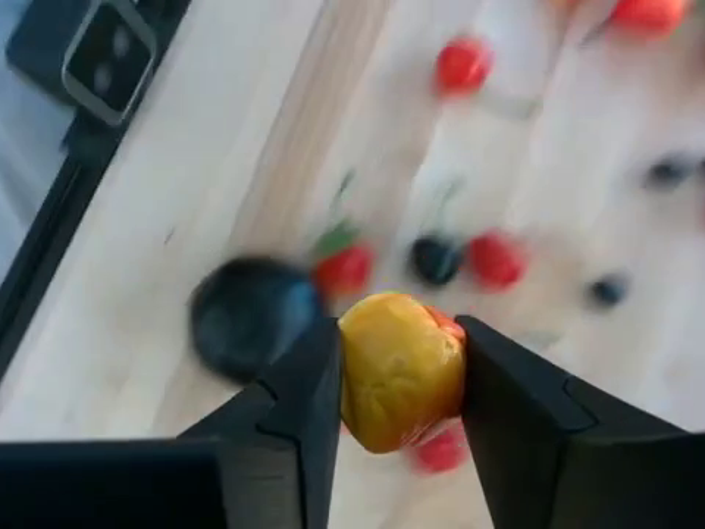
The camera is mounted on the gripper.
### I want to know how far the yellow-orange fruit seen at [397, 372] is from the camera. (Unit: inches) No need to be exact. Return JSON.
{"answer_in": 4}

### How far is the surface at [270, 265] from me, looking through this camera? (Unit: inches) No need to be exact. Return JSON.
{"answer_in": 7}

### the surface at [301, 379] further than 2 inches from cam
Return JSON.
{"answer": true}

